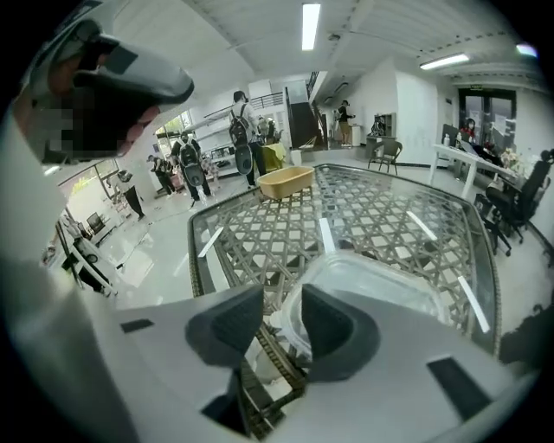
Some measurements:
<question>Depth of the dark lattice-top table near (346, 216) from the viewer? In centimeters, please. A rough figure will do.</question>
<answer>25 centimeters</answer>
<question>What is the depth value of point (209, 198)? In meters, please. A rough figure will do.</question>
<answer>2.46 meters</answer>
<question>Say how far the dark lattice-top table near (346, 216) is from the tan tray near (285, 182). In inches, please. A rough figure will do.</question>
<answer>6 inches</answer>
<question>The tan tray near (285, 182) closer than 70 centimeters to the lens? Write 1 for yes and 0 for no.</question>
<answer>1</answer>
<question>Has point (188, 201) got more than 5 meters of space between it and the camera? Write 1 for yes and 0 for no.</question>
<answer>0</answer>
